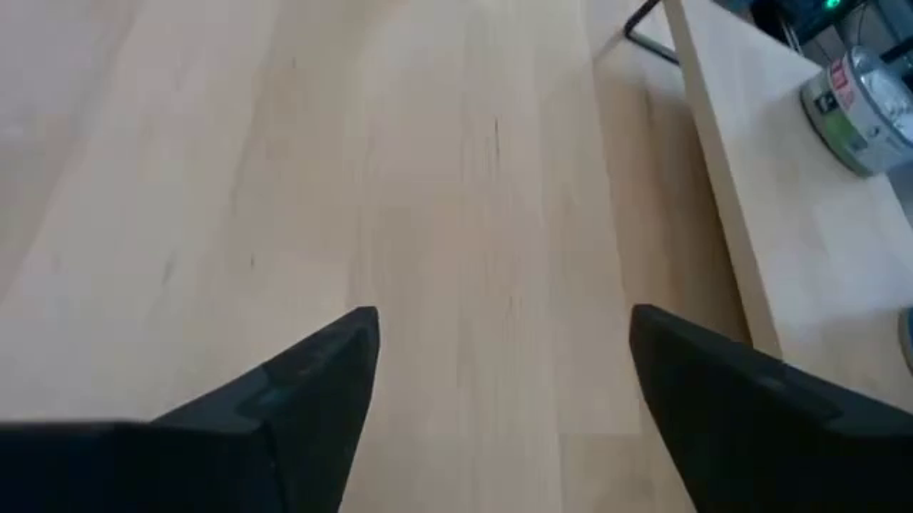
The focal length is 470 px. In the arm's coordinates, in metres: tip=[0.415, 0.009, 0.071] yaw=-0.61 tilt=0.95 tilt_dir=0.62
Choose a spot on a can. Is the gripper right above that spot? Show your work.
Can: pixel (858, 99)
Going straight down, the gripper lands at: (401, 395)
Gap right in the picture: about 0.269 m
Gap up in the picture: about 0.197 m
Picture right, in the arm's axes = (cos(yaw), sin(yaw)) = (cos(-0.61), sin(-0.61)) = (0.820, -0.573)
Picture up, in the arm's axes = (-sin(yaw), cos(yaw)) = (0.573, 0.820)
Move = gap right * picture right + gap up * picture up = 0.269 * (0.820, -0.573) + 0.197 * (0.573, 0.820) = (0.333, 0.007) m
Goal = tip + move = (0.415, 0.009) + (0.333, 0.007) = (0.748, 0.016) m
Length of the move = sqrt(0.333^2 + 0.007^2) = 0.333 m
Lined up (within 0.02 m)? 0.333 >= 0.02, so no
